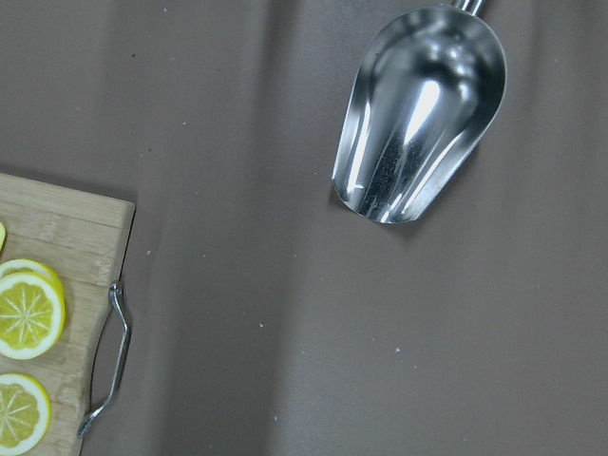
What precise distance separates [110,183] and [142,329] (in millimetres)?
113

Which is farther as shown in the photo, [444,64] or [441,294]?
[441,294]

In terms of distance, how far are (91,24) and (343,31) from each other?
7.70 inches

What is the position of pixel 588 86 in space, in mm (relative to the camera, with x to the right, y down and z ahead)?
(209, -103, 322)

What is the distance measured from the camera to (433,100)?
0.289 m

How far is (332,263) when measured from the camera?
32.5 centimetres

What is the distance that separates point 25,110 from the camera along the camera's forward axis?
0.340 m

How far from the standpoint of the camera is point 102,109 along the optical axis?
1.107ft

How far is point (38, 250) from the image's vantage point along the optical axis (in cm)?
32.1

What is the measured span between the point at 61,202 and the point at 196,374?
16.1cm

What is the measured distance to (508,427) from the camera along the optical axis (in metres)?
0.315

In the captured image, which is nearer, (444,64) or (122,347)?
(444,64)

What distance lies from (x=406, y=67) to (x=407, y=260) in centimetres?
13.4

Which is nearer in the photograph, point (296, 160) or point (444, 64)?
point (444, 64)

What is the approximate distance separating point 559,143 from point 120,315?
0.348 metres

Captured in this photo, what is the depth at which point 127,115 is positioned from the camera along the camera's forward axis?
336 mm

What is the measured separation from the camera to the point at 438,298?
12.64 inches

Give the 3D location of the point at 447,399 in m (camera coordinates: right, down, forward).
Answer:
(0.103, 0.125, 0.318)

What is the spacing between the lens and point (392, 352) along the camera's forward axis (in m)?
0.321

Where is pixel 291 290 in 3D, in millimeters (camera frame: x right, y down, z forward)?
(-10, 47, 326)

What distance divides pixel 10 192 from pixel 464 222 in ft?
1.100
